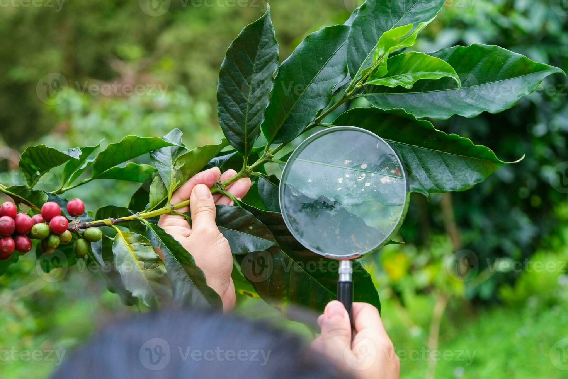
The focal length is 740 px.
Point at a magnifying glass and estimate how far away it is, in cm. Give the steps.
Position in the image: (344, 198)
Edges: (344, 126), (350, 317)
Apparent size = √((350 − 344)² + (317 − 126)²) = 191 px
Physical size ≈ 14.2 cm
Distance from the camera = focal length × physical size / apparent size = 740 × 14.2 / 191 = 55.0 cm
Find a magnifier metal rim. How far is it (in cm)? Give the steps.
Position in the image: (301, 149)
Edges: (310, 135), (376, 249)
Apparent size = √((376 − 310)² + (249 − 135)²) = 132 px
Physical size ≈ 9.8 cm
Distance from the camera = focal length × physical size / apparent size = 740 × 9.8 / 132 = 54.9 cm
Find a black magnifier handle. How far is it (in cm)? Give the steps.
Position in the image: (346, 287)
Edges: (344, 261), (351, 327)
Apparent size = √((351 − 344)² + (327 − 261)²) = 66 px
Physical size ≈ 4.4 cm
Distance from the camera = focal length × physical size / apparent size = 740 × 4.4 / 66 = 49.3 cm
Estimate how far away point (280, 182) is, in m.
0.56
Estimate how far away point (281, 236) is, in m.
0.56
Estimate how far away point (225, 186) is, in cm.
58.5
